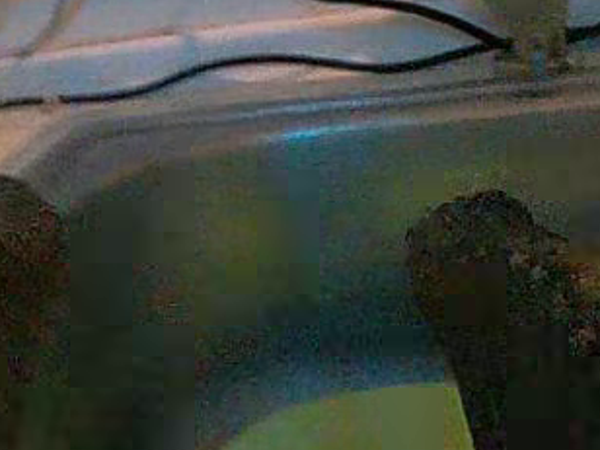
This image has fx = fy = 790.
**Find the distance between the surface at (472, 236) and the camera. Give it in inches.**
approx. 3.8 in

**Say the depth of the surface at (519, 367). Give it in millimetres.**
approx. 84 mm

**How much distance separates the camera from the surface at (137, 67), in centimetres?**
approx. 49.9 cm

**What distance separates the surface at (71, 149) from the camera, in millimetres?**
approx. 423 mm

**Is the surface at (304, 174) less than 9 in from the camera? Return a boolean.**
false

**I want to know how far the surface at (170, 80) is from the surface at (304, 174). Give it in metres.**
approx. 0.138 m

